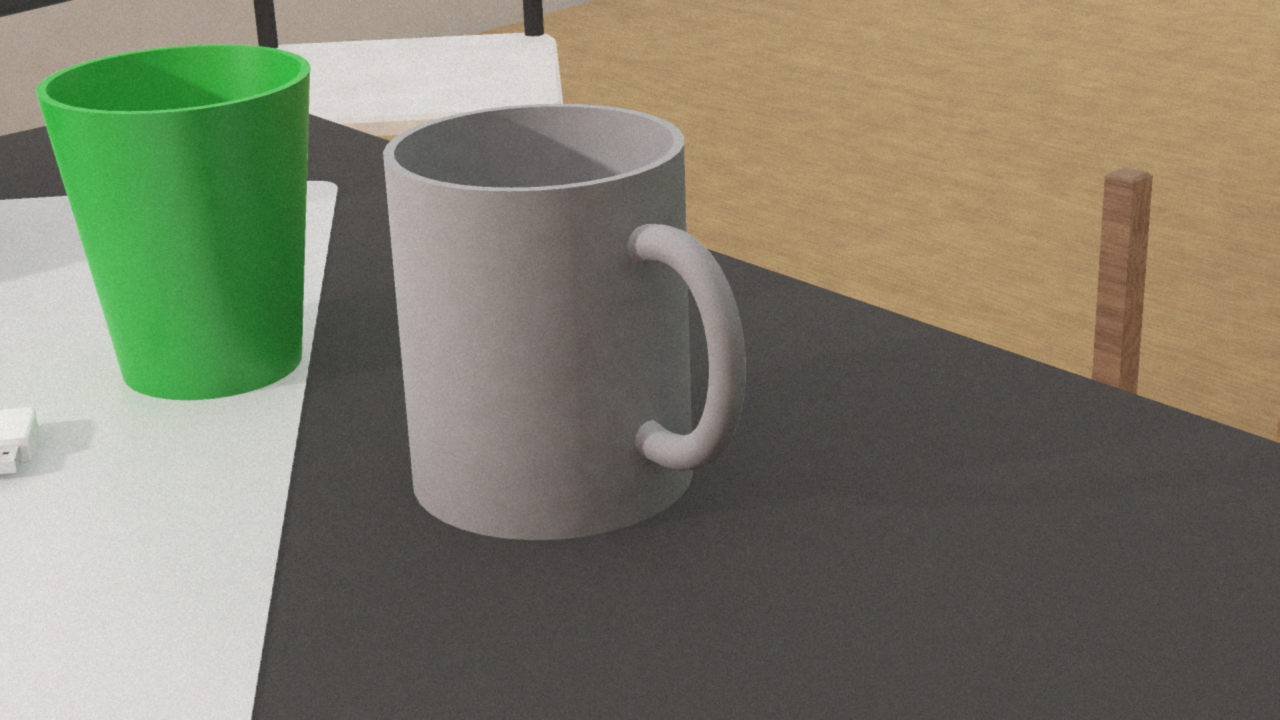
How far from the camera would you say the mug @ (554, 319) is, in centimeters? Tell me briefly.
Maybe 52.0 centimetres.

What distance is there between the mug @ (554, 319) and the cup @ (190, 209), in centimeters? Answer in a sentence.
The distance is about 15.4 centimetres.

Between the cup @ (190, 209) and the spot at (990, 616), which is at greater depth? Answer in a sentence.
The cup @ (190, 209) is more distant.

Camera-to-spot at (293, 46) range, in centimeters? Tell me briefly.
Looks like 273.9 centimetres.

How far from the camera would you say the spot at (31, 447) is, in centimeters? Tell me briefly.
Depth: 60.4 centimetres.

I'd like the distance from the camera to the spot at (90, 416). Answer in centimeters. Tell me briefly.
Close to 63.4 centimetres.

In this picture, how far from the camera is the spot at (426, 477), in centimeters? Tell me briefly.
55.9 centimetres from the camera.

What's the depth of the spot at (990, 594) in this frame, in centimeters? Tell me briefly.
Looks like 51.0 centimetres.

